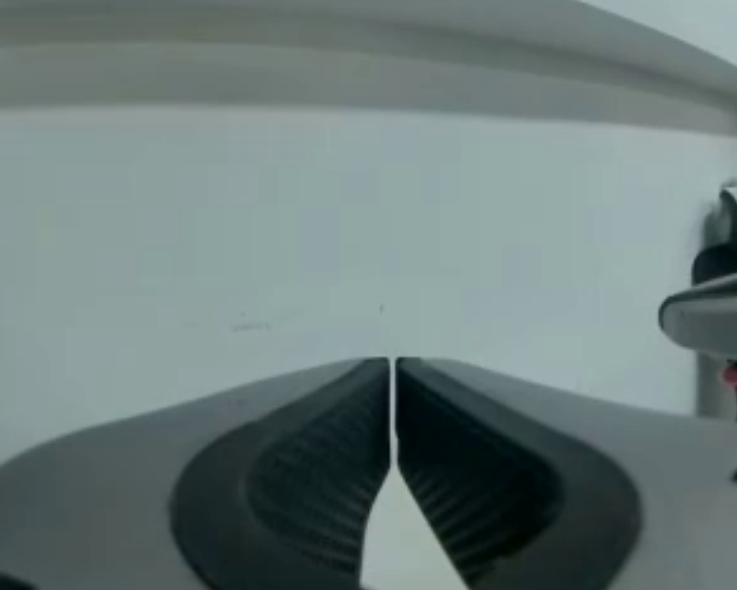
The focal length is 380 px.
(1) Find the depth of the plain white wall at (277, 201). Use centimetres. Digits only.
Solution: 48
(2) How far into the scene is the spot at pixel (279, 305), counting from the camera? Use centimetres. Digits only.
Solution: 50
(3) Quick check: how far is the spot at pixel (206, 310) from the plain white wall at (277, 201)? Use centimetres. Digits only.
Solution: 16
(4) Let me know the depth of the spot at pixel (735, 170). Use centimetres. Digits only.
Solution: 91
